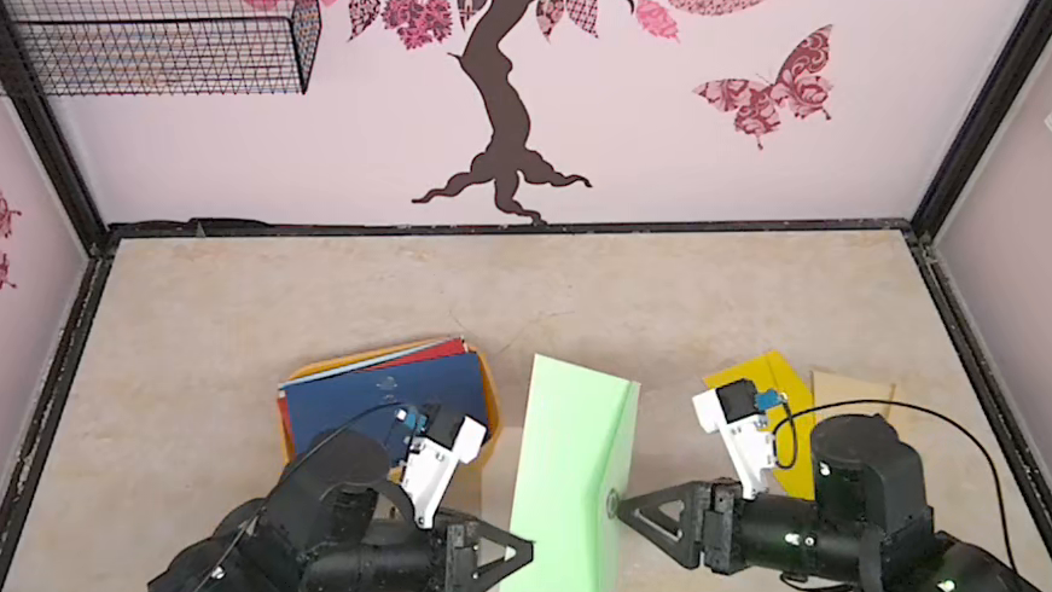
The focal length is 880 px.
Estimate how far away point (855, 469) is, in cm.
58.4
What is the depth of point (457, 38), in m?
1.072
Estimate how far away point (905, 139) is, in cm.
117.5
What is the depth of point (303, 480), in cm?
54.2
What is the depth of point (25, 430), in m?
1.090
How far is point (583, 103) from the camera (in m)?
1.143
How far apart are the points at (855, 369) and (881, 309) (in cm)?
11.9
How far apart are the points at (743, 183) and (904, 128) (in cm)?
21.4
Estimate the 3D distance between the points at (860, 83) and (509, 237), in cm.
49.5
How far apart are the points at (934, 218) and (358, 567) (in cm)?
100.7
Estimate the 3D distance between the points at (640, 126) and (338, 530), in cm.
78.9
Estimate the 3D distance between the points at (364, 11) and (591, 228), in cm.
44.4
